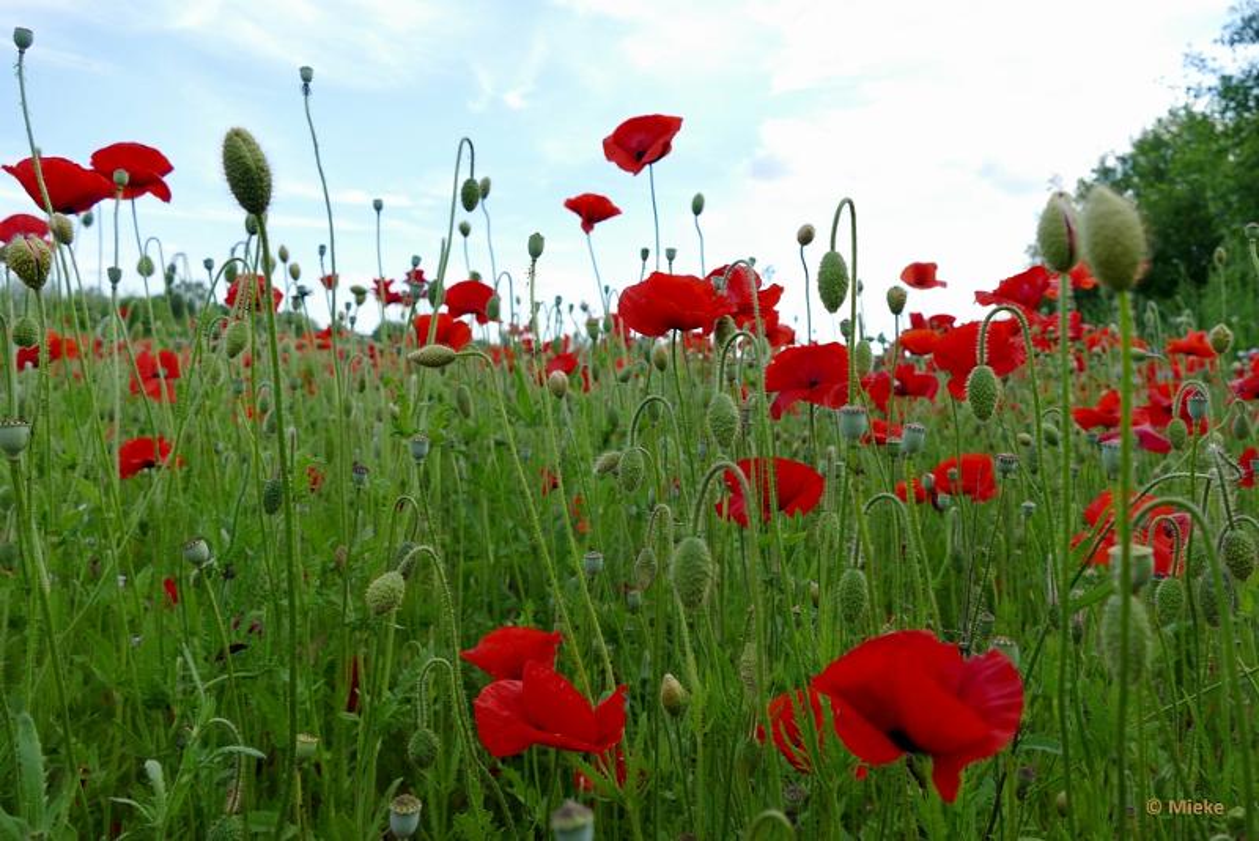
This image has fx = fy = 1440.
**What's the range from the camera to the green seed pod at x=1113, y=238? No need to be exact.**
I'd estimate 353 mm.

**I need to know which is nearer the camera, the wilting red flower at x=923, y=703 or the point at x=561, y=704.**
The wilting red flower at x=923, y=703 is nearer the lens.

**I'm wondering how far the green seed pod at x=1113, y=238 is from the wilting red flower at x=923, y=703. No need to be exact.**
Best guess: 134 mm.

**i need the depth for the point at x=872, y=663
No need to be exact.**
I'd say 404 mm.

